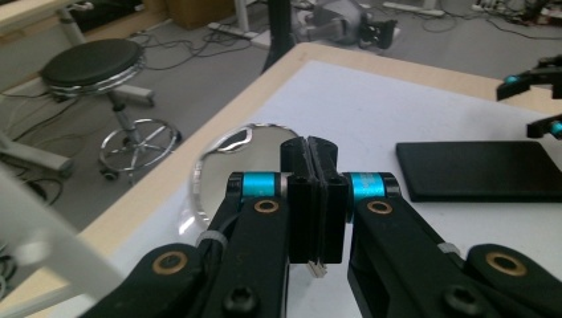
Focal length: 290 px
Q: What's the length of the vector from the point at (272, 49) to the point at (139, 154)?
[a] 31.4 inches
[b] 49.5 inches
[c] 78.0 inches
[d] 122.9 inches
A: [a]
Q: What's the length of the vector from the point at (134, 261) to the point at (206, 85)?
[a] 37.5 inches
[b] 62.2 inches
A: [b]
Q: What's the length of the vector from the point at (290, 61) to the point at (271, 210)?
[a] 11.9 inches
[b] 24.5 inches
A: [b]
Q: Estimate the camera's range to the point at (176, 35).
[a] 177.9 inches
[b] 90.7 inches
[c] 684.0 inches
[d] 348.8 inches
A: [b]
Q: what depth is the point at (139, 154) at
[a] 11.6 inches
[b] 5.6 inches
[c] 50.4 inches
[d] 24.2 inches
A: [c]
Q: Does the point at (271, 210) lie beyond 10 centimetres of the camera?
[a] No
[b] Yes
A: [a]
